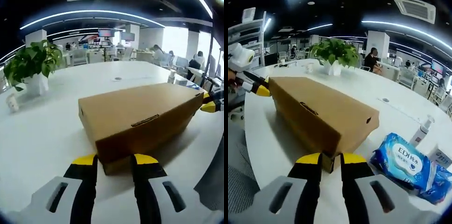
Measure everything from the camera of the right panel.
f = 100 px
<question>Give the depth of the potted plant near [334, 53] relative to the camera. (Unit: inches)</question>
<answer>about 22.9 in</answer>
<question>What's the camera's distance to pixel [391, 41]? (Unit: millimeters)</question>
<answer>about 4397 mm</answer>
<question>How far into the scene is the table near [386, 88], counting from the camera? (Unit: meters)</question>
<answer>about 0.649 m</answer>
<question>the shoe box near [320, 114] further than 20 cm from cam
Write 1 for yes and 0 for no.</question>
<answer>0</answer>
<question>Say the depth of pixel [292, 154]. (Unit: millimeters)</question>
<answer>about 195 mm</answer>
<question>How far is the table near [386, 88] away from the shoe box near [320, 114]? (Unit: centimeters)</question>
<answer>about 66.2 cm</answer>
